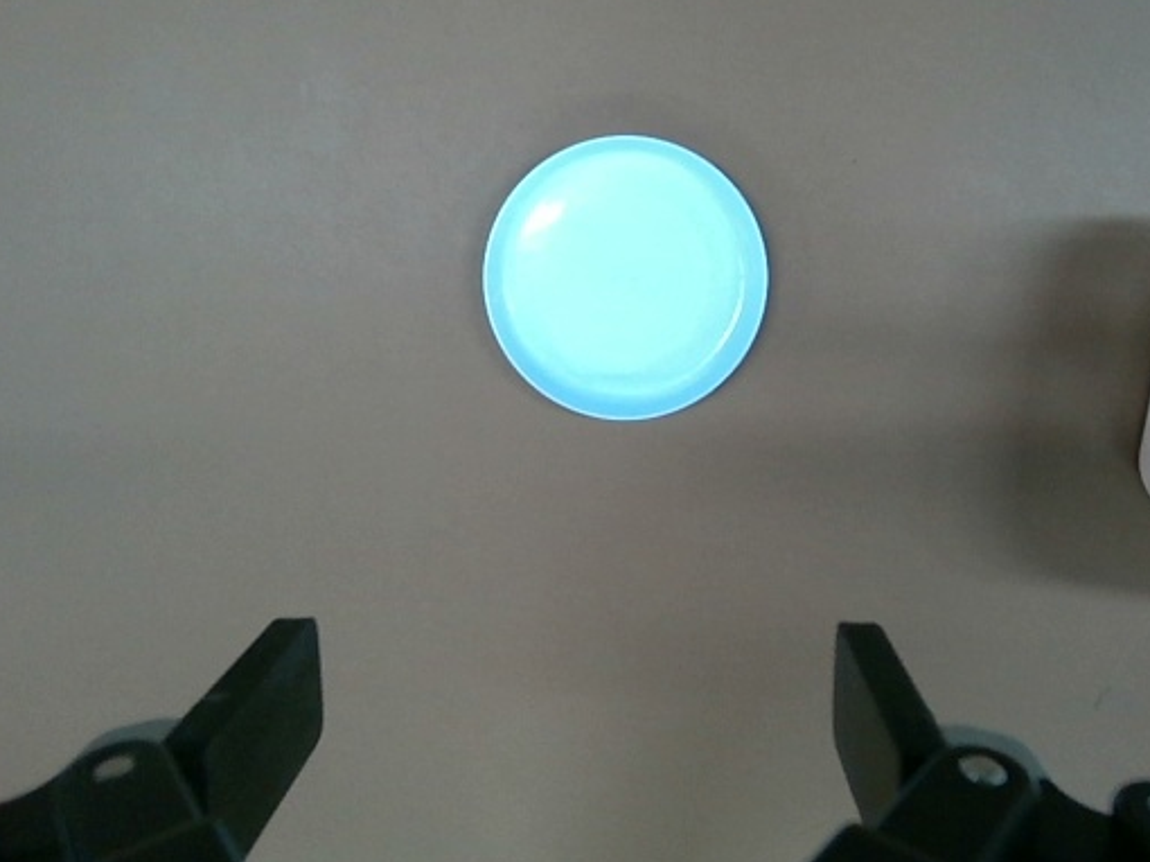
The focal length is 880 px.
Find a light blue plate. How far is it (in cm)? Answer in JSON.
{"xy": [627, 274], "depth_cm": 58.7}
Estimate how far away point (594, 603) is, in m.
0.617
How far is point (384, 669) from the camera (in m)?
0.622
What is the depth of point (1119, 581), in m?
0.615
